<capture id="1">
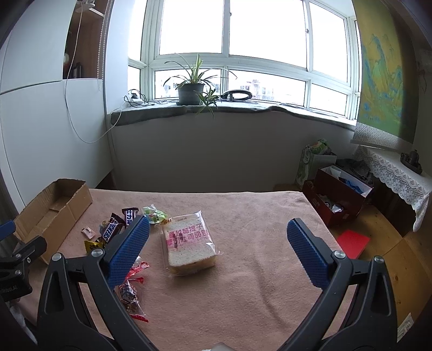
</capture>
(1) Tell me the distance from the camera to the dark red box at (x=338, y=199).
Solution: 641 mm
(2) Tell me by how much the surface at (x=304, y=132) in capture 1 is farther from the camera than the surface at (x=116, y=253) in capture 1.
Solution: 767 mm
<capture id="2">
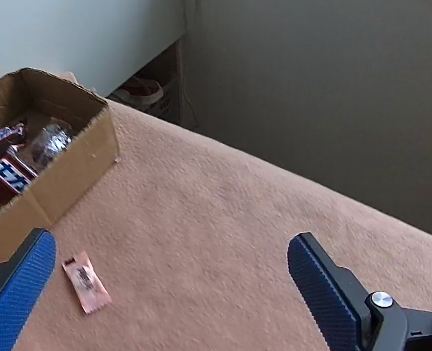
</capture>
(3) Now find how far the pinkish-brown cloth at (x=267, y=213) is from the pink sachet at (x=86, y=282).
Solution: 157 mm
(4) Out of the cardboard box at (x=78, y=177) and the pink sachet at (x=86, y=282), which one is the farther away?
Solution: the cardboard box
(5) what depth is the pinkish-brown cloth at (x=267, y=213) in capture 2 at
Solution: 261 mm
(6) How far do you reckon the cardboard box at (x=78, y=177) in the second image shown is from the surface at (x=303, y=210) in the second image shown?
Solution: 197 mm
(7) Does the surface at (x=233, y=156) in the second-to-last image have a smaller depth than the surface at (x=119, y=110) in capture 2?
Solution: no
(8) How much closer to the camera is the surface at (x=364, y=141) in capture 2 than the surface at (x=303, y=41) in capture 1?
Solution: 511 mm
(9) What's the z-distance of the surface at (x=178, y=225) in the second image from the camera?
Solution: 250 mm
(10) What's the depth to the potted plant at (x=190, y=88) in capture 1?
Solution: 758 mm
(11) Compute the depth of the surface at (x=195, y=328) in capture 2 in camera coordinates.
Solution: 200 mm
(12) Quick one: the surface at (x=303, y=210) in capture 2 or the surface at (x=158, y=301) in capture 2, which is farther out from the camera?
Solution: the surface at (x=303, y=210) in capture 2
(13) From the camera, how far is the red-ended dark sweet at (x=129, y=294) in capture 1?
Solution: 161 mm
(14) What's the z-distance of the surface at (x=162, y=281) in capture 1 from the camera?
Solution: 214 mm
